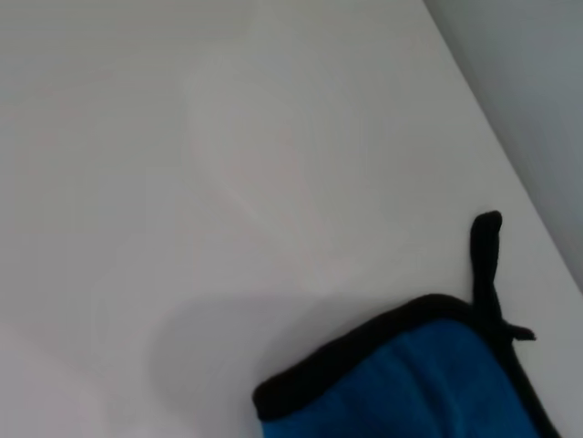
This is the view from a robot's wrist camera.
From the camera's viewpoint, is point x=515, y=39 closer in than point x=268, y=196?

nope

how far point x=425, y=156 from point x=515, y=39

6.9 cm

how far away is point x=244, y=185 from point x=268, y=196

1.0 cm

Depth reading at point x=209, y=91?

20.5 cm

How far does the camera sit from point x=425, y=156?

25.0 cm

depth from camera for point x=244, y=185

20.2 cm

